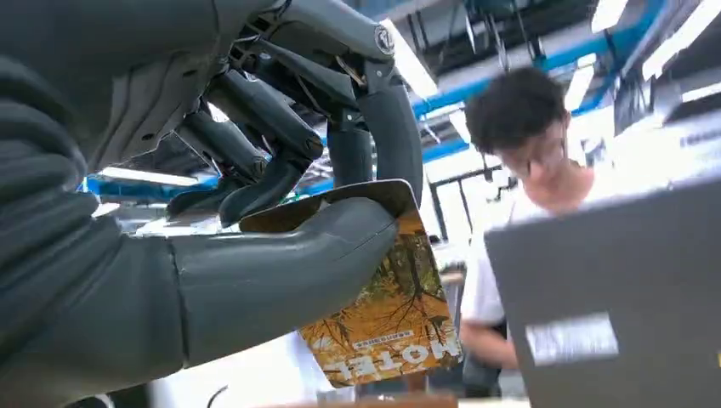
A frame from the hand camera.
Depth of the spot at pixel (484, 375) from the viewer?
~0.820 m
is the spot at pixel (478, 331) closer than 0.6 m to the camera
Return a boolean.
false
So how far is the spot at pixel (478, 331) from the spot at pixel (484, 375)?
~0.092 m
